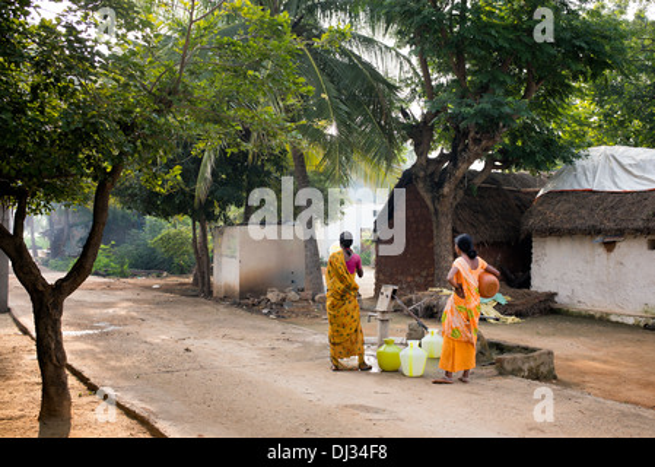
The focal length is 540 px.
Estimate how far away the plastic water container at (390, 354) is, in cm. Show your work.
Edge pixels: (388, 338), (388, 371)
Real size ~ 41.3 cm
Size in pixels = 371 - 338 = 33 px
Depth = focal length * real size / size in pixels = 540 * 41.3 / 33 = 675.8 cm
